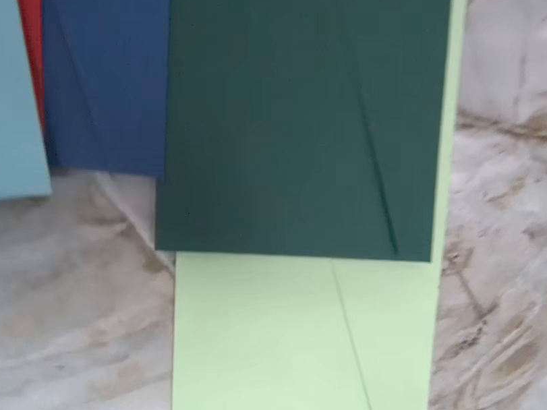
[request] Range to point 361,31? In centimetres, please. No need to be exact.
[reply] 18 cm.
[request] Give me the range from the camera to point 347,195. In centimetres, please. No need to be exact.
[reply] 18 cm.
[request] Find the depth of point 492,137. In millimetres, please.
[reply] 198 mm.
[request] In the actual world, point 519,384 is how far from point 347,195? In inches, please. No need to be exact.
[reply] 5 in.
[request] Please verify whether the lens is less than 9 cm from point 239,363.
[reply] Nope.
